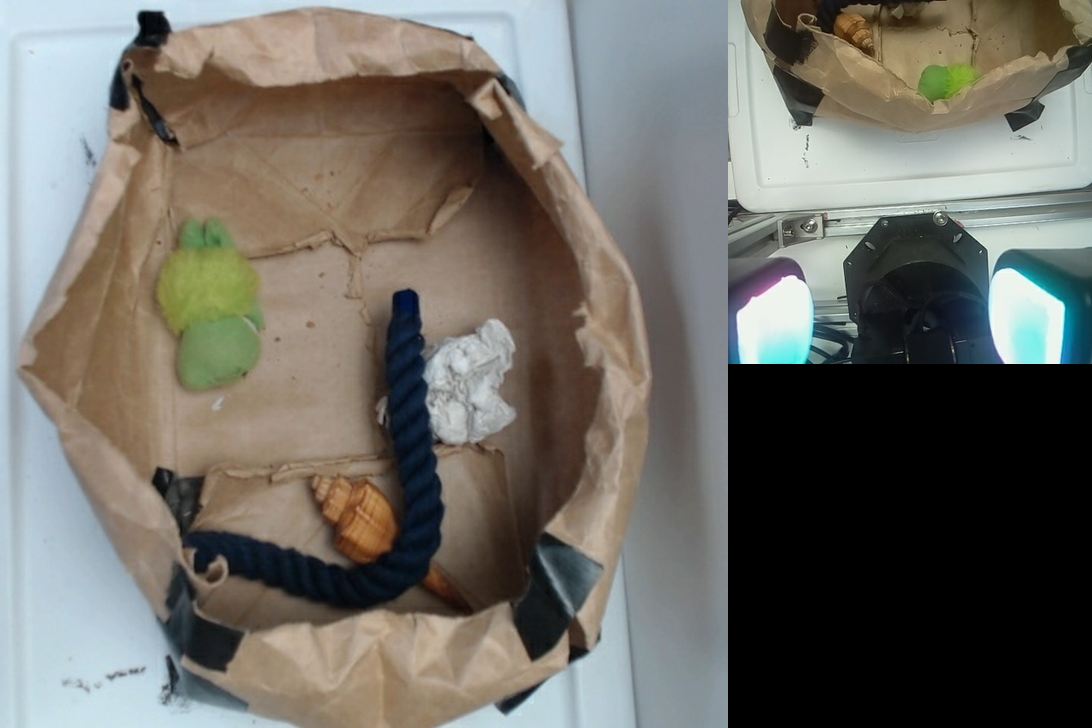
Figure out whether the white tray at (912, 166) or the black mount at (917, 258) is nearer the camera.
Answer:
the black mount
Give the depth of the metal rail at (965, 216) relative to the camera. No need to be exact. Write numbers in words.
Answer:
twenty-nine centimetres
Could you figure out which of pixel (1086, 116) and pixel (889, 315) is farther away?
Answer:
pixel (1086, 116)
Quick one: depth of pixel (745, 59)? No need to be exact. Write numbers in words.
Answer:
twenty-six centimetres
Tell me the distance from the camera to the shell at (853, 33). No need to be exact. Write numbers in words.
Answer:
twenty-four centimetres
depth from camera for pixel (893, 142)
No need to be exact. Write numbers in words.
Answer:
twenty-eight centimetres
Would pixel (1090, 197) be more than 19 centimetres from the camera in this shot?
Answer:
yes
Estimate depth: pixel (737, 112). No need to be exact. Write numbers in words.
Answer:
twenty-seven centimetres
